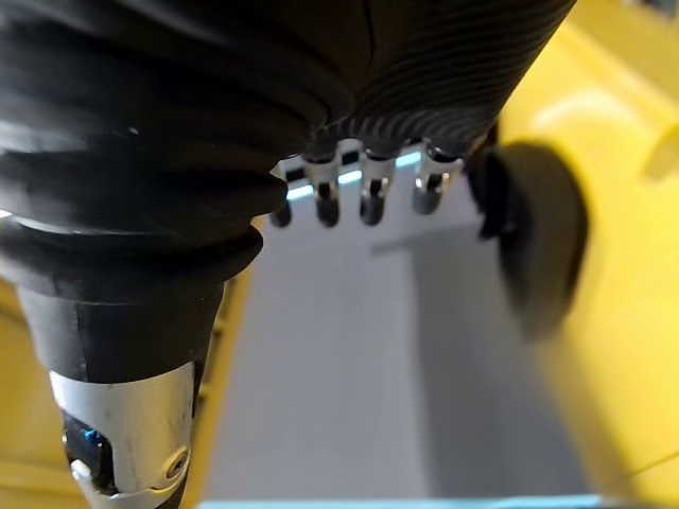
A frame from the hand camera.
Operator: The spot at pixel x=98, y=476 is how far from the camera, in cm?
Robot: about 7.3 cm
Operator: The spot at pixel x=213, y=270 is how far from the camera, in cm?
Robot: about 6.9 cm
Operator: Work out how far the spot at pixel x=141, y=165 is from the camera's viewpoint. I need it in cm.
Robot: about 5.2 cm
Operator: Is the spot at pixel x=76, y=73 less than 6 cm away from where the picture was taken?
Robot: yes
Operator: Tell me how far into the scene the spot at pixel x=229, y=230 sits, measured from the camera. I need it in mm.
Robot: about 68 mm
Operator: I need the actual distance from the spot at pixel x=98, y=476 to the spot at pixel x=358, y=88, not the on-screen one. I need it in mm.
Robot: about 108 mm
